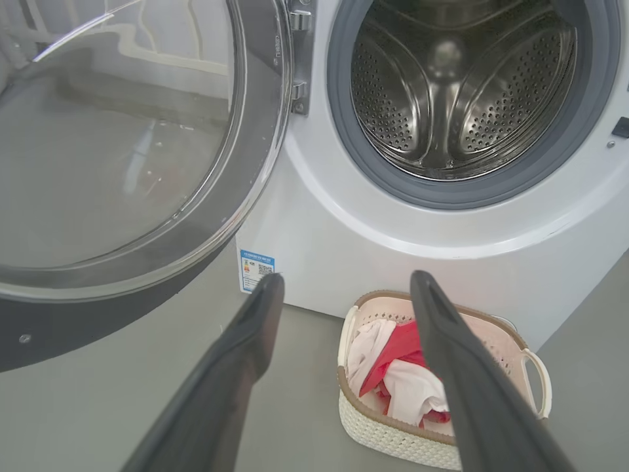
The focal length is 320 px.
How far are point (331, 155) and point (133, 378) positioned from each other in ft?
1.506

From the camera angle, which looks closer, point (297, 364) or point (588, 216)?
point (588, 216)

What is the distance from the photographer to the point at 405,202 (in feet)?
1.647

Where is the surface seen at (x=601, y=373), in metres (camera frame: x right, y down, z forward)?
(0.659, 0.316, 0.632)

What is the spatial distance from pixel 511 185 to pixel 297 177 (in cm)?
31.3

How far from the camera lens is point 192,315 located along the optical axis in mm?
601

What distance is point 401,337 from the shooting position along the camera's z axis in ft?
1.671

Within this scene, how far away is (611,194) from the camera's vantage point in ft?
1.203

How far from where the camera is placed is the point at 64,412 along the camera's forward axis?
0.449 m

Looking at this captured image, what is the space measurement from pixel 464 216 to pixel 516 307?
0.607ft

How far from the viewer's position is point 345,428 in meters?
0.476

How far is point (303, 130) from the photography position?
0.467 m

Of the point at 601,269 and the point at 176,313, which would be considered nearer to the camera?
the point at 601,269

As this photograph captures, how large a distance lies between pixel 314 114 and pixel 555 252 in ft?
1.318

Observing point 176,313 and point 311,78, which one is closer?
point 311,78

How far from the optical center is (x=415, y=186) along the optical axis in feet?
1.574

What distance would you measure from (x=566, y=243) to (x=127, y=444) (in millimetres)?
672

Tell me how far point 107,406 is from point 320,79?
1.796 feet

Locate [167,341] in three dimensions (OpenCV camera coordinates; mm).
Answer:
(-250, 180, 555)

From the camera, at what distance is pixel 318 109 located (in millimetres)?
445

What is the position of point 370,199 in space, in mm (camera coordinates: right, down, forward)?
(91, -59, 511)
